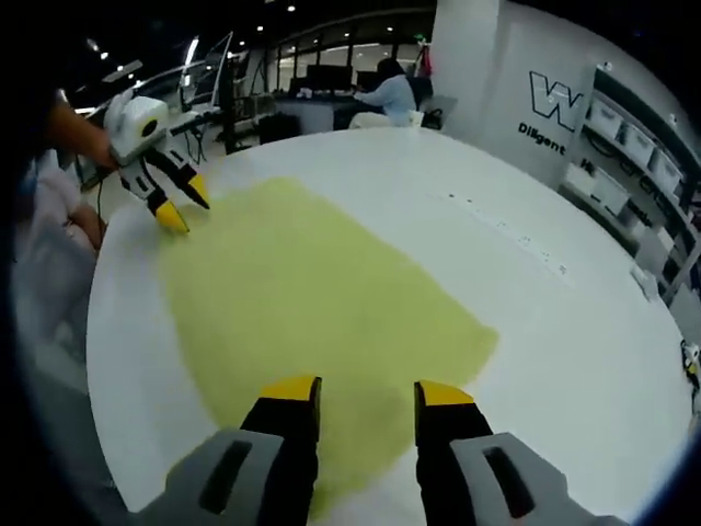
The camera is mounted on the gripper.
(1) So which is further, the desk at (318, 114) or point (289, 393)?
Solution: The desk at (318, 114).
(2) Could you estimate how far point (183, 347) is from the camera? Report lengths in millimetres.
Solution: 142 millimetres.
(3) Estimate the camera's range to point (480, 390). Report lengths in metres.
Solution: 0.147 metres.
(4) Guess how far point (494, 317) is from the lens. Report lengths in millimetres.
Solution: 197 millimetres.
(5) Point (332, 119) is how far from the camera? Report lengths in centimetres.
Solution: 170.8 centimetres.
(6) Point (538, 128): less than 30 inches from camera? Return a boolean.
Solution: False
